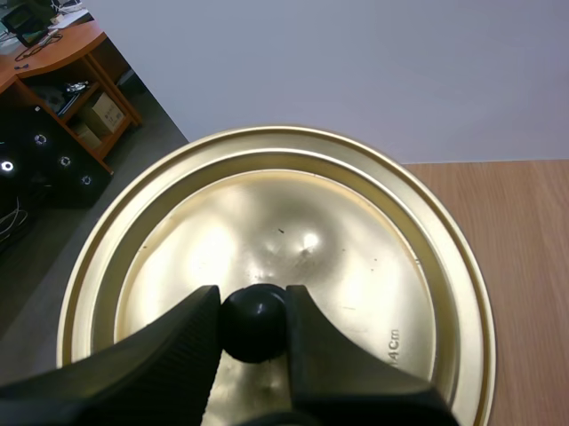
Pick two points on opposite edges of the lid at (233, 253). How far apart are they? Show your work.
Physical span: about 15.4 cm
Opposite edges: (91, 233), (486, 291)
Span in the image = sqrt((486 - 91)^2 + (291 - 233)^2) = 399 px
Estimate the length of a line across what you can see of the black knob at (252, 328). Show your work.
Physical span: about 2.5 cm
Opposite edges: (252, 286), (252, 362)
Span in the image = 362 - 286 = 76 px
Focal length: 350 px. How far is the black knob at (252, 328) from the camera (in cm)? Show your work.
Depth = focal length * physical span / span in the image = 350 * 2.5 / 76 = 11.5 cm
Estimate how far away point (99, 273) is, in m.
0.140
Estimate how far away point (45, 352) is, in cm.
144.8
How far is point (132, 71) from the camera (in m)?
2.670
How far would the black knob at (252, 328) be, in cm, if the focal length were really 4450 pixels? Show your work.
Depth = focal length * physical span / span in the image = 4450 * 2.5 / 76 = 146.4 cm
